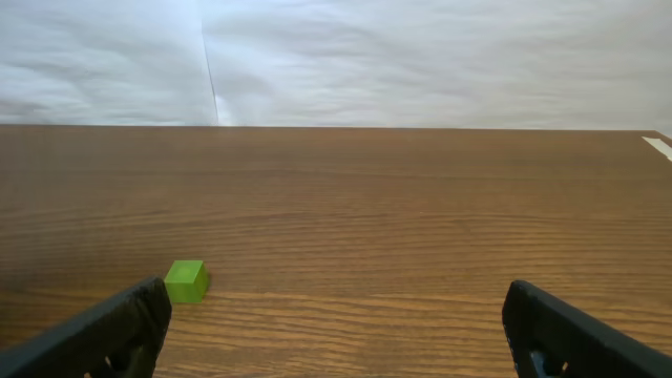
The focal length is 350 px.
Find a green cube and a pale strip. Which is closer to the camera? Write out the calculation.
Green cube: at (187, 282), depth ≈ 28.6 cm
Pale strip: at (660, 148), depth ≈ 55.8 cm
Depths: 28.6 < 55.8
Closer to the camera: green cube
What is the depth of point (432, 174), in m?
0.488
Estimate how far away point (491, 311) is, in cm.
29.4
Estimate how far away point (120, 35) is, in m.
0.556
